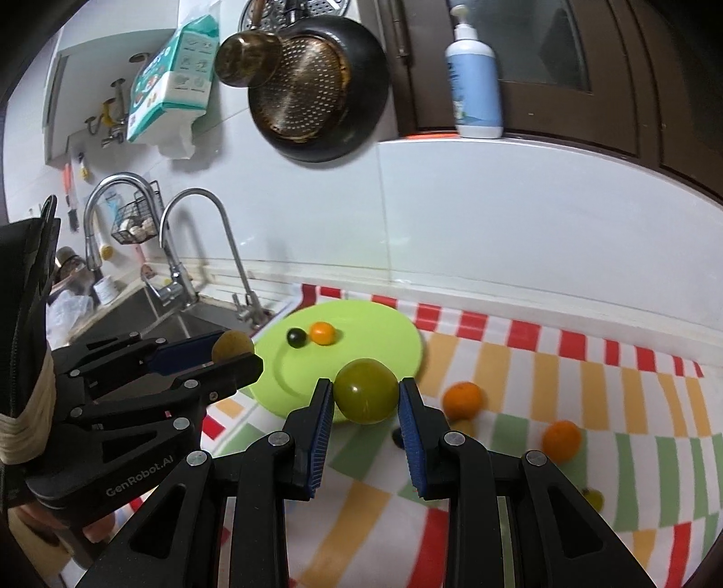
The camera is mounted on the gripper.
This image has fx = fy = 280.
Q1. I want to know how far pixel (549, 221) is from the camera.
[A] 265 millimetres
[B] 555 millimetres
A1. A

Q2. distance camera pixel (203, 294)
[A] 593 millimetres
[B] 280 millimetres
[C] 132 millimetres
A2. A

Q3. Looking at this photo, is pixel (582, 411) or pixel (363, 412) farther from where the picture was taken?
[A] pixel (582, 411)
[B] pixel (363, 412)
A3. A

